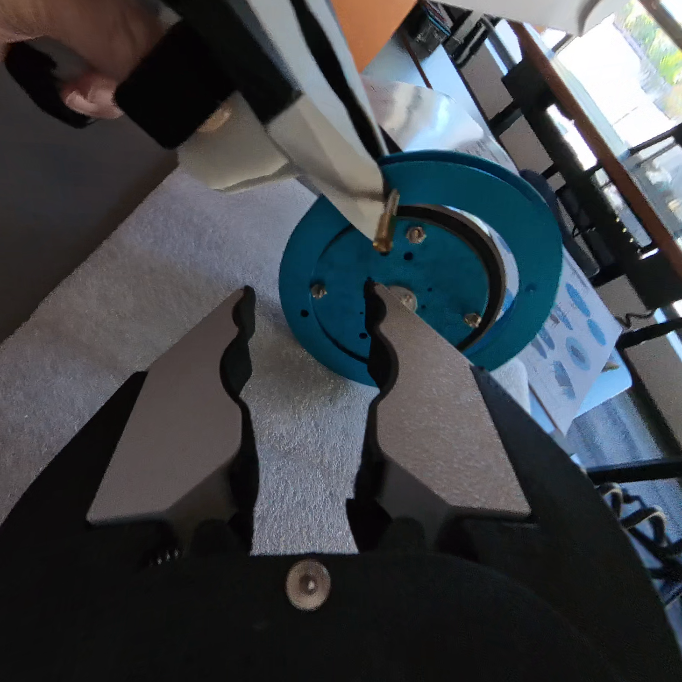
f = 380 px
Q1. For pixel (494, 444) and pixel (576, 141), whose distance to the camera is larger?
A1. pixel (576, 141)

Q2. Which has more distance from the camera: pixel (649, 20) or pixel (389, 120)?
A2. pixel (649, 20)

Q3. Is it the case that pixel (40, 459) lies farther from the camera than pixel (460, 672)? Yes or no?
A3. yes

Q4. What distance separates pixel (441, 373) from the camera (centimetres)?
A4. 9.5

Q5. What is the true 3D distance from pixel (460, 672) to pixel (389, 120) (centimetres)?
A5. 42.5

